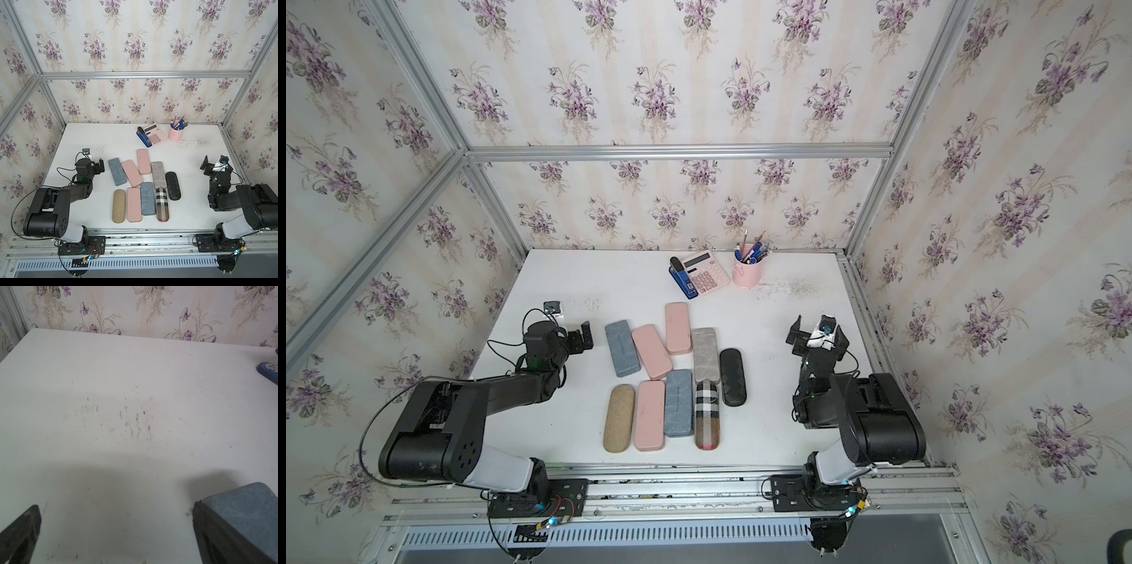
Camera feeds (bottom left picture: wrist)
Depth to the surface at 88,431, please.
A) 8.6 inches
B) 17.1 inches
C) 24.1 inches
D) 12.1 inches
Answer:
A)
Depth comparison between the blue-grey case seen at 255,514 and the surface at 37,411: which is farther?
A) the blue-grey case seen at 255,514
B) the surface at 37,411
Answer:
B)
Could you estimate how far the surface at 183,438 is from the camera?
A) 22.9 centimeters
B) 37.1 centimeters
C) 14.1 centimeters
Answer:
A)
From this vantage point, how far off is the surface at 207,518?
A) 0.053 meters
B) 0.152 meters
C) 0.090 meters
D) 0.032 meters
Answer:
C)
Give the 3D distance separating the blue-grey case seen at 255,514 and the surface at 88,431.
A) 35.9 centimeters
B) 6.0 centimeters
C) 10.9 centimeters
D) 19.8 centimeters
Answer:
D)
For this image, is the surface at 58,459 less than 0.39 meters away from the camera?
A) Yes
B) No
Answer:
A)
